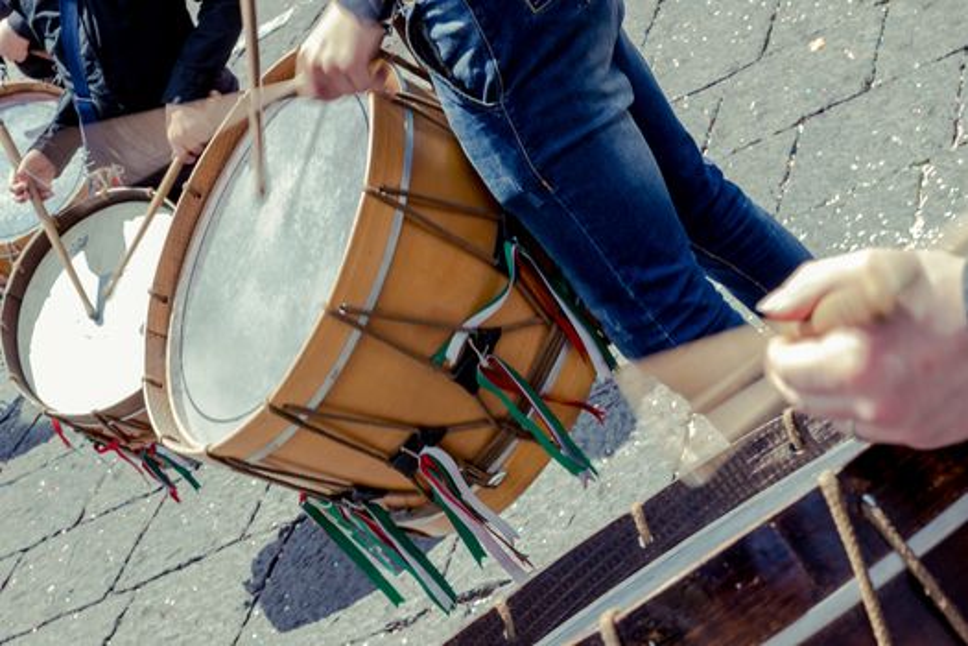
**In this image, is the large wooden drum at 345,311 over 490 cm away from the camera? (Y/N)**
N

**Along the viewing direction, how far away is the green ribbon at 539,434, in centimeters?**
approx. 252.9 cm

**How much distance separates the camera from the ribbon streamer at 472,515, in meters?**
approx. 2.576 m

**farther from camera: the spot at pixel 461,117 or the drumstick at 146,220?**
the drumstick at 146,220

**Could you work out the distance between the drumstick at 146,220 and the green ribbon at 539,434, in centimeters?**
approx. 77.9 cm

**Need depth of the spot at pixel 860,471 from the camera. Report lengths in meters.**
approx. 1.726 m

